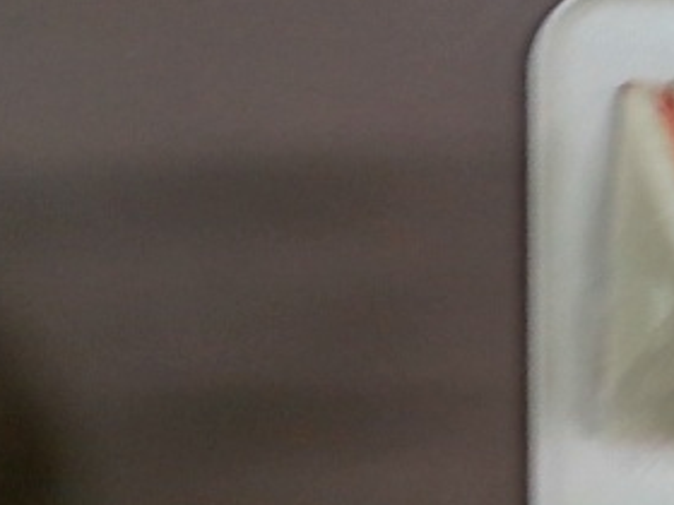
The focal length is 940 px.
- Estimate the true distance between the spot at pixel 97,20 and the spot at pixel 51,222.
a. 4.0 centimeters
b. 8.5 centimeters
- b.
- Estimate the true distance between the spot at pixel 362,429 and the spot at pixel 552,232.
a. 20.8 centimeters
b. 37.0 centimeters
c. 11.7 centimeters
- c.
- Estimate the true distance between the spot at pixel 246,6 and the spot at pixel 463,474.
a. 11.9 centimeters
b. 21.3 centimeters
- b.
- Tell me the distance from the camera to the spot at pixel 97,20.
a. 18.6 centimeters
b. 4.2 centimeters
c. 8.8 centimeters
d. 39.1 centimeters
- d.
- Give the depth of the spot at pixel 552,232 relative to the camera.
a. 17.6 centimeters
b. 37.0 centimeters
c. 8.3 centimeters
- b.
